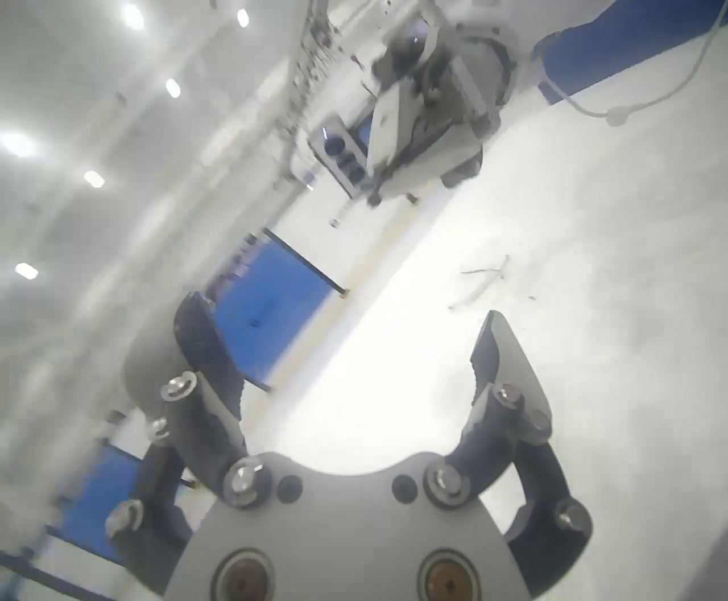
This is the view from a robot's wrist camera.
Which of these two is further from the camera: the spot at 133,102, the spot at 239,219? spot at 239,219
From where this photo was taken, how far away is the spot at 532,204? Answer in meters. Leave out the unit. 0.44
Looking at this photo, is the spot at 360,375 or the spot at 106,507 farther from where the picture was taken? spot at 106,507
Which of the spot at 151,505 and the spot at 240,184 is at the greater distance from the camera? spot at 240,184
